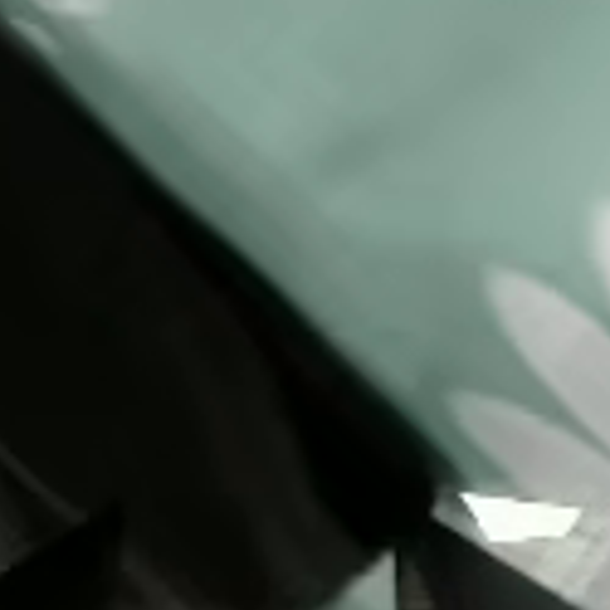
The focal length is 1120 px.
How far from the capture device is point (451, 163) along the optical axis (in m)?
0.14

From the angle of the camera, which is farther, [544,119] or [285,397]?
[285,397]

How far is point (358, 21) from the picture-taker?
0.14 meters

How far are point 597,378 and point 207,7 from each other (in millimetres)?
71

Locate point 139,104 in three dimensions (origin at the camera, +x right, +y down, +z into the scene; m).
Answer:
(-0.025, -0.031, 0.171)

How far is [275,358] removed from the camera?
0.18 m

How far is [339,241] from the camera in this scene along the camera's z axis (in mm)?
162

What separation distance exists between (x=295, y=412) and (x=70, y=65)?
0.07 metres

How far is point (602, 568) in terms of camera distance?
170 mm

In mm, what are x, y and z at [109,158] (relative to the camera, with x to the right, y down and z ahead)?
(-32, -24, 180)

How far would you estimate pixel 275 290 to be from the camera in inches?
7.02

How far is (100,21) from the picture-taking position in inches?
6.49

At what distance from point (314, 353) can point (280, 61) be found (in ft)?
0.17

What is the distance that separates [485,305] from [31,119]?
81mm

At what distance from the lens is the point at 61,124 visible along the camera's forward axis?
0.18 metres

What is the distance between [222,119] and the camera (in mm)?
162

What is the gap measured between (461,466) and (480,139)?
0.06 metres

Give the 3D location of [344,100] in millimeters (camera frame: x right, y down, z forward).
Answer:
(5, -26, 145)

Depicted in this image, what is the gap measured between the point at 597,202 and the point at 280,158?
48 mm

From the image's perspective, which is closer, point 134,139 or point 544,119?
point 544,119
